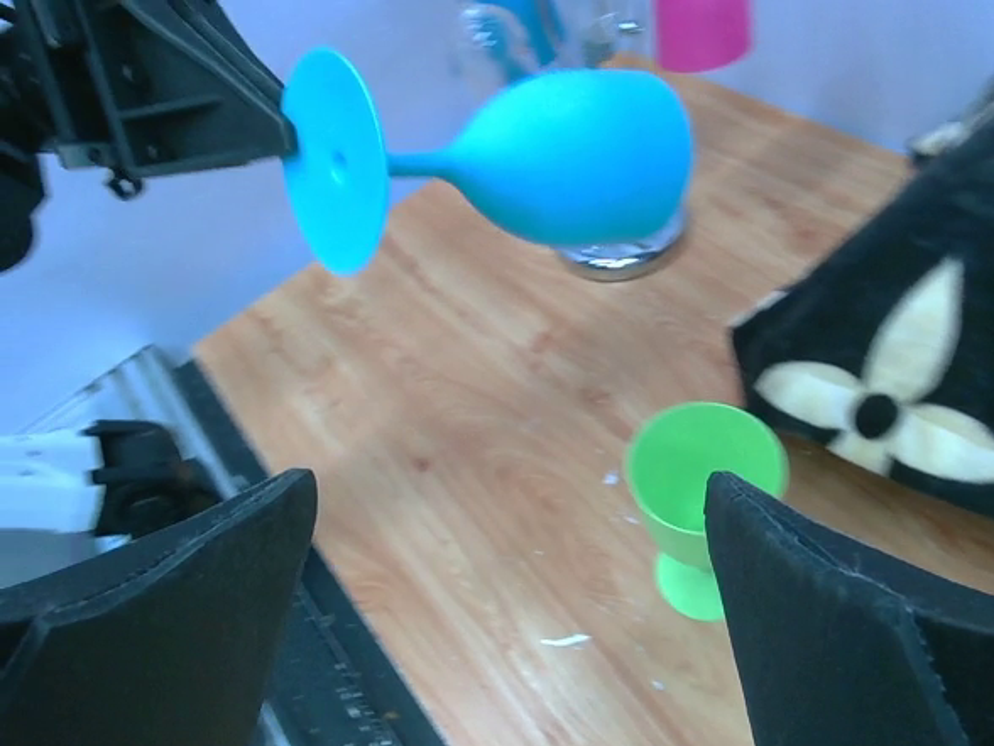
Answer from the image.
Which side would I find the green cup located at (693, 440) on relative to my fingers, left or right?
right

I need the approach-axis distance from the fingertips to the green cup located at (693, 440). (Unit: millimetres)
156

